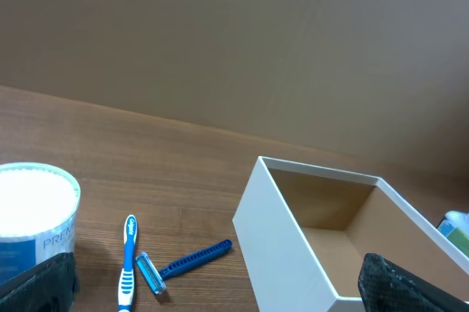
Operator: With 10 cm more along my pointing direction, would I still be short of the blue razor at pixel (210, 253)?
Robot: yep
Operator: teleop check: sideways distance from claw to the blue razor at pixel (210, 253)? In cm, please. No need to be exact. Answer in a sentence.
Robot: I need to move sideways to line up with the blue razor at pixel (210, 253), and the move is 1 cm left.
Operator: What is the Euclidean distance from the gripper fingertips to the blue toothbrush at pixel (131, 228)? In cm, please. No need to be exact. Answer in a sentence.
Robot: Distance from the claw tips to the blue toothbrush at pixel (131, 228) is estimated at 24 cm.
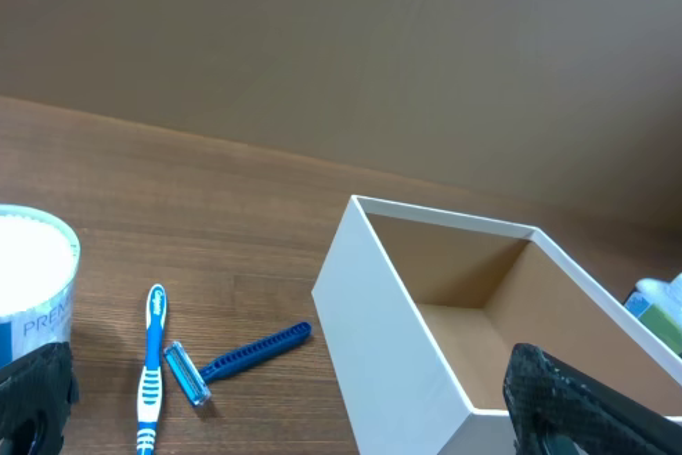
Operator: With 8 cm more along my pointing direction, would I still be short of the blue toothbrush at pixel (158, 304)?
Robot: yep
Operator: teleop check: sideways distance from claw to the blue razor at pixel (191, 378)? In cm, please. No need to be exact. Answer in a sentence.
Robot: I need to move sideways to line up with the blue razor at pixel (191, 378), and the move is 6 cm left.
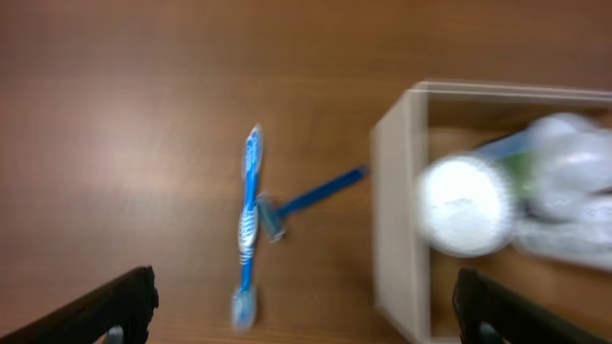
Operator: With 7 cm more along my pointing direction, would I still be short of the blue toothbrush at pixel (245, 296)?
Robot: yep
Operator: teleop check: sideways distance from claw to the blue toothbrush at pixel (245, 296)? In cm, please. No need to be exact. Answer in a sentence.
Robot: I need to move sideways to line up with the blue toothbrush at pixel (245, 296), and the move is 6 cm left.
